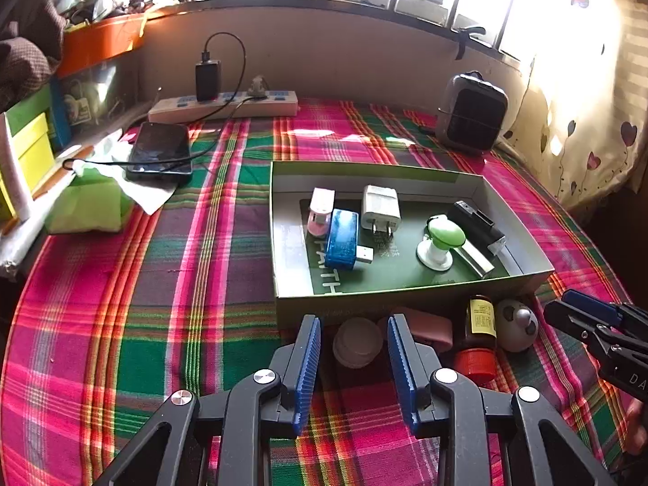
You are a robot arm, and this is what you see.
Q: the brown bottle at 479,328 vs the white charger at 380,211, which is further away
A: the white charger
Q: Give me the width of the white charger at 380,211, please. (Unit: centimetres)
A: ~3.5 centimetres
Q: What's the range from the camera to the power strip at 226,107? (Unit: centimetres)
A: ~36.6 centimetres
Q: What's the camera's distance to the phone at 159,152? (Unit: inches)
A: ~9.8 inches
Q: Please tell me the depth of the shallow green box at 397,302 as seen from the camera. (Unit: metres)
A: ~0.170 metres
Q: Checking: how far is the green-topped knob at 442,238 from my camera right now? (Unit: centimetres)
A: ~21.0 centimetres
